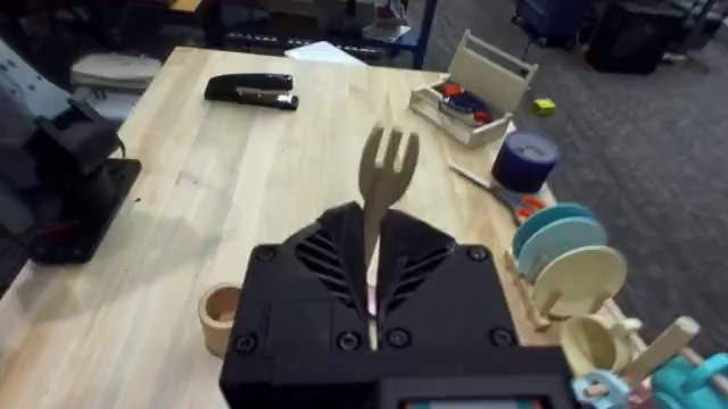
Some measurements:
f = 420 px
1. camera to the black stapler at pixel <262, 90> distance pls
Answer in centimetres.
roughly 80.7 cm
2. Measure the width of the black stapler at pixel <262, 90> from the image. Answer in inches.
roughly 2.2 in
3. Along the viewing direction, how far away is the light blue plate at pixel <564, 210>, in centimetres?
roughly 52.5 cm
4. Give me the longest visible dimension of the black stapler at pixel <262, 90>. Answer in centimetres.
roughly 15.5 cm
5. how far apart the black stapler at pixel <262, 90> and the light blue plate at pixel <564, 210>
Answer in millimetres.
roughly 580 mm
